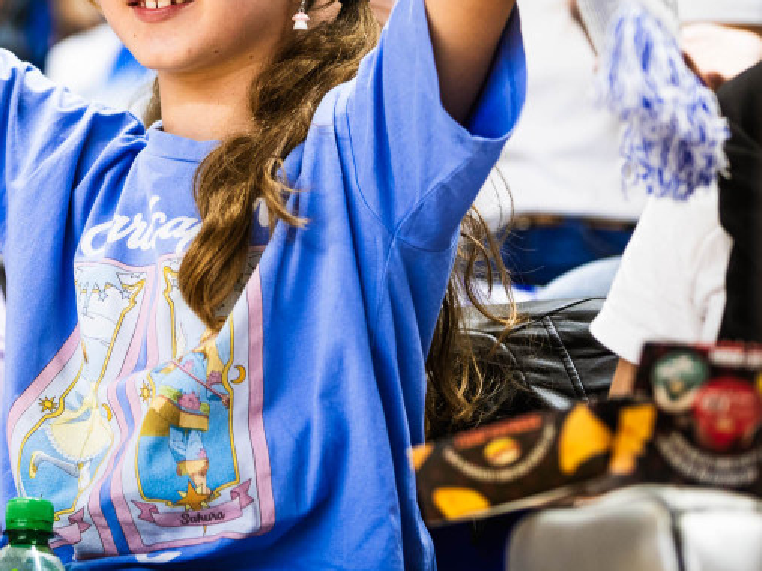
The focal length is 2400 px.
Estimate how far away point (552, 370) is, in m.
1.92
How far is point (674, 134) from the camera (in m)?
1.40
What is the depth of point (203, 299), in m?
1.67
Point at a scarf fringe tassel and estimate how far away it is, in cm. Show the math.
Pixel: (662, 108)
Edge pixels: (622, 0), (692, 193)
Size in pixels = sqrt((692 - 622)**2 + (193 - 0)**2) = 205 px
Real size ~ 12.0 cm
Distance = focal length * real size / size in pixels = 2400 * 12.0 / 205 = 140.5 cm
